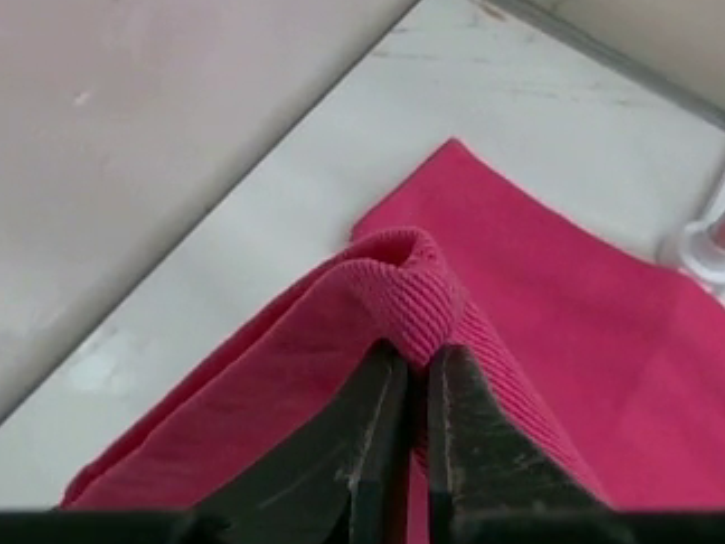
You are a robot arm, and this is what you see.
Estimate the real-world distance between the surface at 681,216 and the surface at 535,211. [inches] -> 5.0
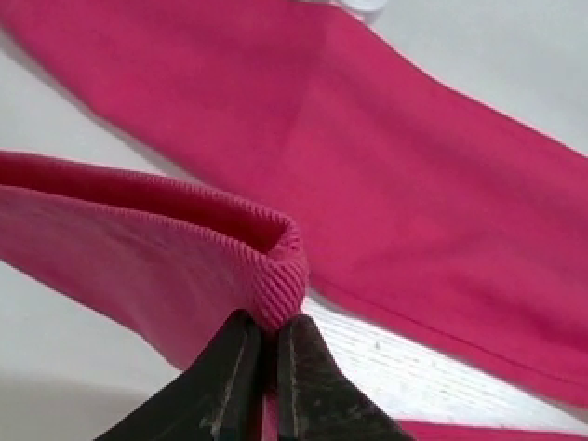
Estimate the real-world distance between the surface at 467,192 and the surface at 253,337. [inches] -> 17.9
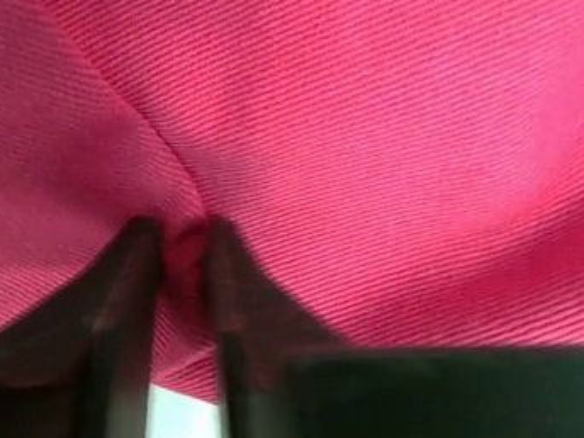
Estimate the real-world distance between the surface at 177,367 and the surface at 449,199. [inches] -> 2.7
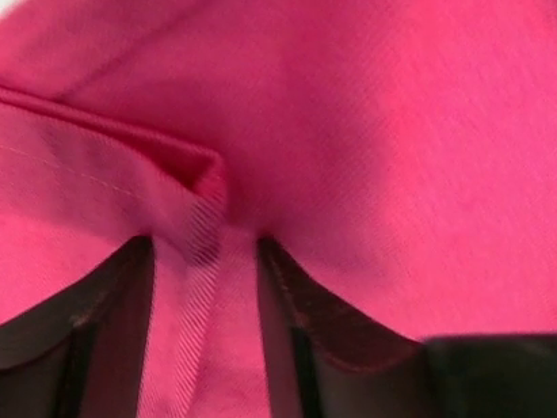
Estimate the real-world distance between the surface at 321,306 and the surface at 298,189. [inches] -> 1.8
